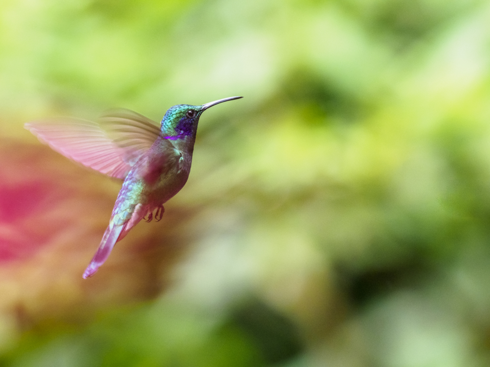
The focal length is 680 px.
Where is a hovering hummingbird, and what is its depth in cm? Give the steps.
Pixel: (129, 160)
Edge pixels: (55, 149), (240, 97)
Size in the image = sqrt((240 - 55)^2 + (149 - 97)^2) = 192 px
True size: about 6.5 cm
Distance = focal length * true size / size in the image = 680 * 6.5 / 192 = 23.0 cm
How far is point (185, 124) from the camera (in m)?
0.24
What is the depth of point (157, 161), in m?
0.23
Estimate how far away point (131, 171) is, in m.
0.24
